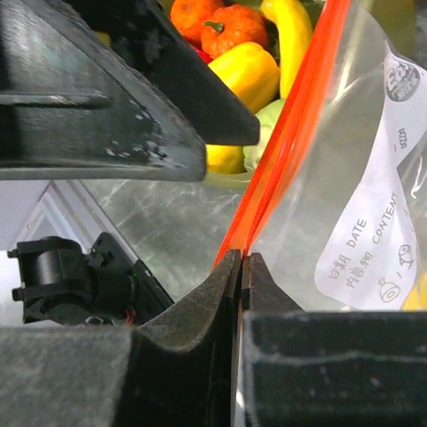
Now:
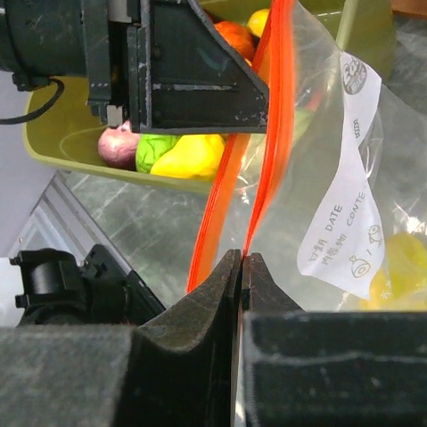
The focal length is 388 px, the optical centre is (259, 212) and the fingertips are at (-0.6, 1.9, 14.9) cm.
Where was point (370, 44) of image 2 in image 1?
[389, 29]
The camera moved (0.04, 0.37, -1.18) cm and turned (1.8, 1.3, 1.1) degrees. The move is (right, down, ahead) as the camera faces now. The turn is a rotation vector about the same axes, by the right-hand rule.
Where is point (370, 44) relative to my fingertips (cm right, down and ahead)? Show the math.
Match in image 1: (389, 29)
Lens distortion: small
With the camera's turn undone = (389, 29) rotated by (-1.8, -1.3, -1.1) degrees = (374, 43)
Shift in x = 374 - 370 = 4 px, too small to triangulate
Depth by eye ≈ 30.7 cm
Right of the camera ≈ 8.9 cm
Down from the camera ≈ -13.4 cm
From the fingertips = (right, down, depth) - fingertips = (8.9, -13.4, 30.7) - (-0.6, 1.9, 14.9) = (9.5, -15.3, 15.8) cm
Between the fingers? no
